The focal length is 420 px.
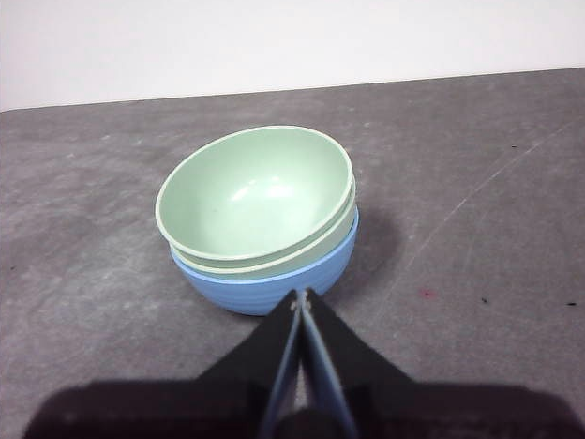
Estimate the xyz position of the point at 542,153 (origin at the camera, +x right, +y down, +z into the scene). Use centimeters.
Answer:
(25.8, -6.8, 43.4)

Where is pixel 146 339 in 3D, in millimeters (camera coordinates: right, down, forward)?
(-103, 85, 302)

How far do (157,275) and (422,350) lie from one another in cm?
22.3

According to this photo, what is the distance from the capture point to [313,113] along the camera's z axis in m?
0.64

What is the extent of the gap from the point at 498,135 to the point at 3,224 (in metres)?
0.57

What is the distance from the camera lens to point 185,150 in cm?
59.1

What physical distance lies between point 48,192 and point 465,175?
494 mm

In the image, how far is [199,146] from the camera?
596mm

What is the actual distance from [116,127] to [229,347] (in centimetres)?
55.7

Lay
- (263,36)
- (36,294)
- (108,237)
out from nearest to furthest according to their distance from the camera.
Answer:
1. (36,294)
2. (108,237)
3. (263,36)

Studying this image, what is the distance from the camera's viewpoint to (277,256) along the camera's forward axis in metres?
0.25

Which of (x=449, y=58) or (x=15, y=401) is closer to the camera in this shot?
(x=15, y=401)

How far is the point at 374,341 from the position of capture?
0.27 meters

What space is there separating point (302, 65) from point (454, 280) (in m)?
0.53

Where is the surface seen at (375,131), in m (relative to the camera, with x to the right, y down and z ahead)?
(0.108, -0.115, 0.549)

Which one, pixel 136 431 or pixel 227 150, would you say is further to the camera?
pixel 227 150

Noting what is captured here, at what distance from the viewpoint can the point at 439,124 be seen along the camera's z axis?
0.54 meters

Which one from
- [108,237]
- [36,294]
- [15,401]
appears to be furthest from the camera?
[108,237]

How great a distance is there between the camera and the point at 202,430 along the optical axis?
2.09 inches

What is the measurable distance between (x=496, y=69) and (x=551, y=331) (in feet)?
1.73

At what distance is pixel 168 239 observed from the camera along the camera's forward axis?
0.846 ft

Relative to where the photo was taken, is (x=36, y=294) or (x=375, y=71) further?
(x=375, y=71)

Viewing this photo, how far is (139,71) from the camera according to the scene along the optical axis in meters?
0.79
